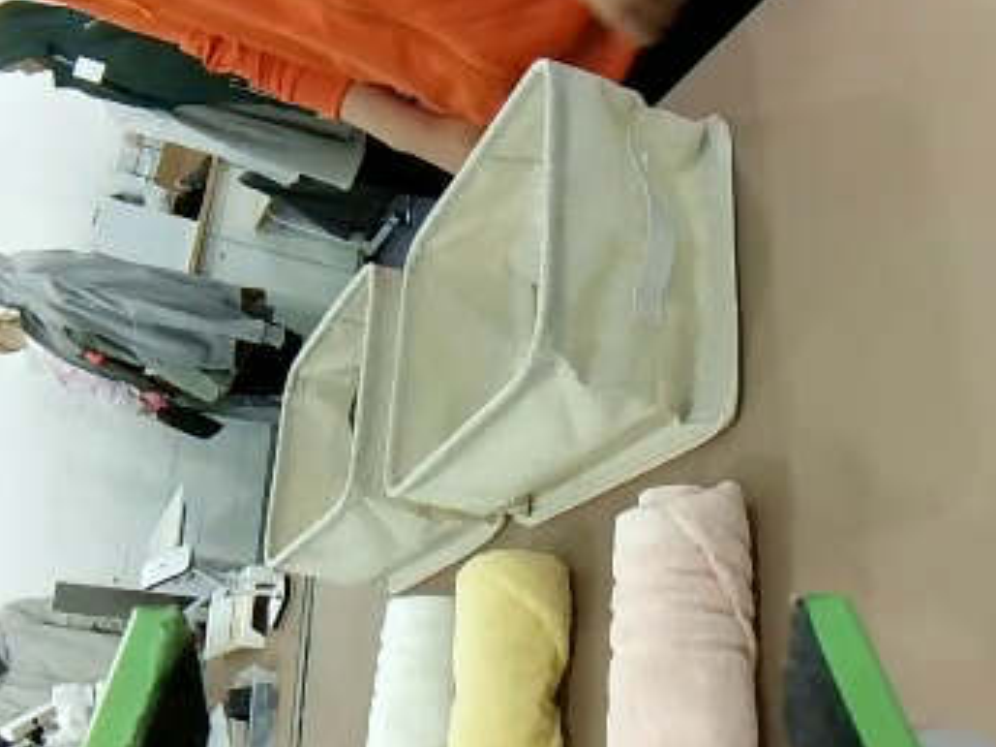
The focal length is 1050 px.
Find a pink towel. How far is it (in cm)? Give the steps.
Location: (686, 693)
Edge pixels: (608, 694), (756, 694)
Apparent size = 756 - 608 = 148 px
True size ≈ 7.5 cm
Distance = focal length × true size / apparent size = 1050 × 7.5 / 148 = 53.2 cm
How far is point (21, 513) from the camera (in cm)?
478.0
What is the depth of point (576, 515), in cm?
73.9
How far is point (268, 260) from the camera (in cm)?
443.7
